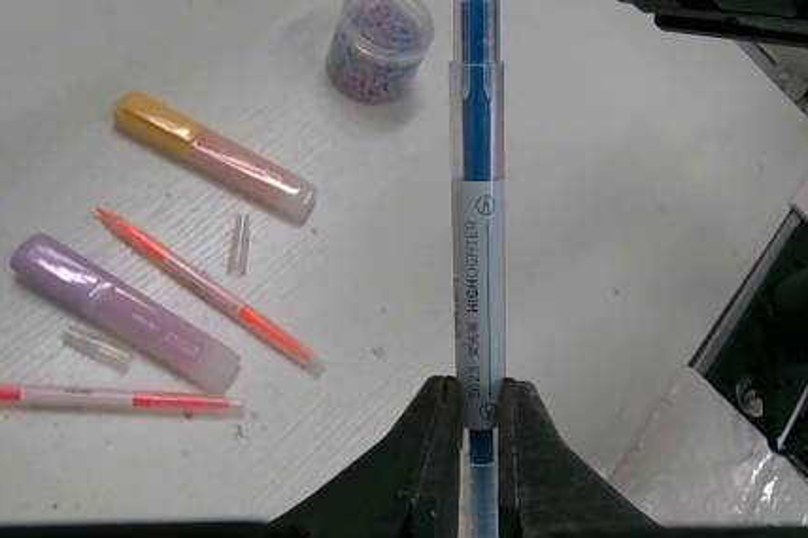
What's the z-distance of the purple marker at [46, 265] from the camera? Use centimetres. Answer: 36.3cm
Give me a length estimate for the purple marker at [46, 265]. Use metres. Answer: 0.120m
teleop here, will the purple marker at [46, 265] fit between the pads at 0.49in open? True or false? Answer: False
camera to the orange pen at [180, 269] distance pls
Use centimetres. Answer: 40.0cm
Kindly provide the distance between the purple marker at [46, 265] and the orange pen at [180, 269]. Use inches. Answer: 2.5in
